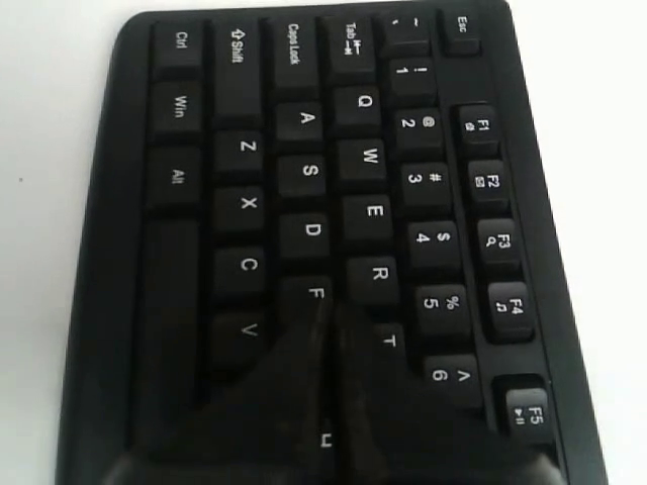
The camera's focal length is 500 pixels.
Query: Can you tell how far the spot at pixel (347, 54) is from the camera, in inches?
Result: The camera sees the spot at pixel (347, 54) at a depth of 6.4 in.
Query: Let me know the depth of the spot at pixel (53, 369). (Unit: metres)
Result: Relative to the camera, the spot at pixel (53, 369) sits at a depth of 0.148 m.
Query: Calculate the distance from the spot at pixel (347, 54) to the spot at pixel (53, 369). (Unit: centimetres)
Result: The spot at pixel (347, 54) and the spot at pixel (53, 369) are 13.2 cm apart.
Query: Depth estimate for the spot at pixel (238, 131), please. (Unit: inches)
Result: The z-distance from the camera to the spot at pixel (238, 131) is 6.0 in.
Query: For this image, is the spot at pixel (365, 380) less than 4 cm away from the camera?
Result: no
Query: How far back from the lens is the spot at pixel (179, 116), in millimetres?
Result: The camera is separated from the spot at pixel (179, 116) by 155 mm.
